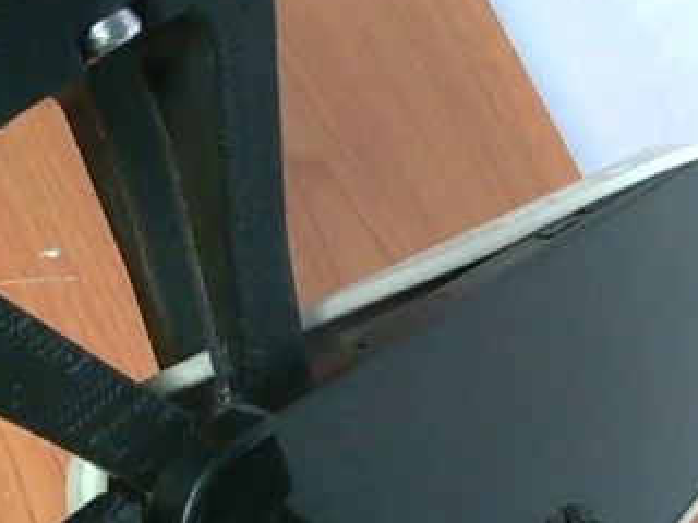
Q: So which is further, the surface at [454, 325] or the surface at [173, 432]?
A: The more distant is the surface at [454, 325].
Q: Depth to the surface at [27, 164], please. A rough figure will do.
A: It's about 0.36 metres away.
Q: Checking: how far is the surface at [666, 103] from my camera right now? A rough figure will do.
A: Looks like 0.50 metres.
Q: If I'm looking through this camera, how far away is the surface at [68, 327]? A rough figure will do.
A: Looks like 0.34 metres.
Q: Tell me how far into the scene the surface at [29, 286] sits, measured from the camera. A rough figure will do.
A: Close to 0.34 metres.
Q: Along the viewing direction, how far away is the surface at [241, 55]? A rough figure will do.
A: Looks like 0.09 metres.
